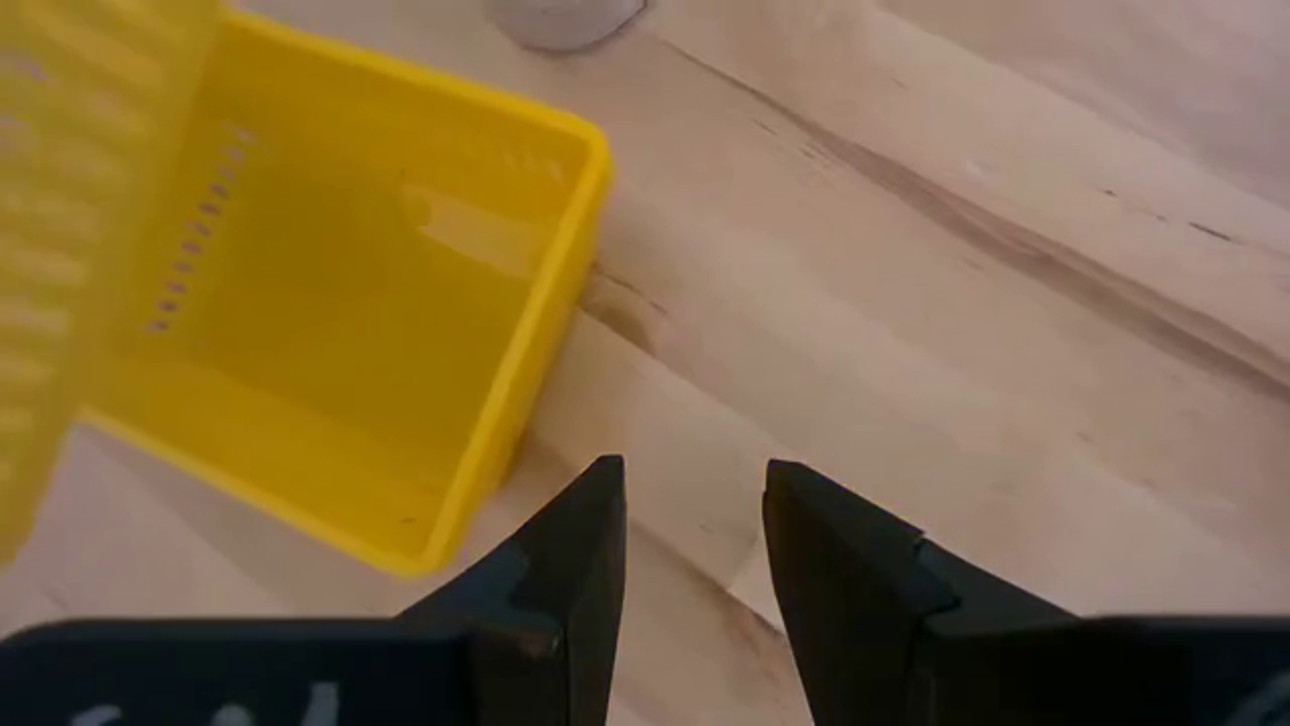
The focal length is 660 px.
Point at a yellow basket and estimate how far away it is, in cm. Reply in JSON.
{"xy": [347, 281], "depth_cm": 22.6}
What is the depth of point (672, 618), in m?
0.198
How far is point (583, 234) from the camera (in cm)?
16.3
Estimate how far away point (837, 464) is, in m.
0.198
